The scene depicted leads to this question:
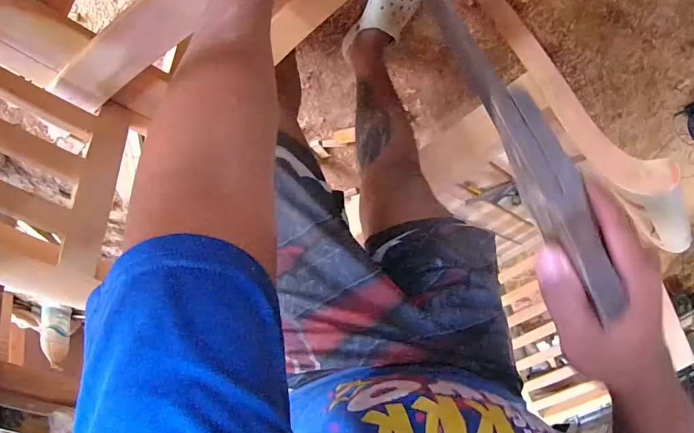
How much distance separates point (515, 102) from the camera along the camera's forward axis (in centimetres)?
19.9

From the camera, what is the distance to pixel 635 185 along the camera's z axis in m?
0.503

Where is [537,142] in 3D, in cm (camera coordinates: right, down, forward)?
(9.7, -3.7, 19.5)

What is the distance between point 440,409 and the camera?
0.237 m

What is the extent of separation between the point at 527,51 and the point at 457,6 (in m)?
0.252

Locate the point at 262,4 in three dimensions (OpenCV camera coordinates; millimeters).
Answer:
(-78, -176, 317)

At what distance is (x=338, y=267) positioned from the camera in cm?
45.8

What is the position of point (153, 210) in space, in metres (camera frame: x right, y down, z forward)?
(-0.104, -0.001, 0.206)

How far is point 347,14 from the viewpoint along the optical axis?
2.856ft

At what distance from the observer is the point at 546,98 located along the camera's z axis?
26.20 inches

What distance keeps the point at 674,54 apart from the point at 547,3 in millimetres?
654

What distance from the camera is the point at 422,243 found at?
565 mm

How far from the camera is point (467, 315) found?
0.491m

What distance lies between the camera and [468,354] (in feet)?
1.498
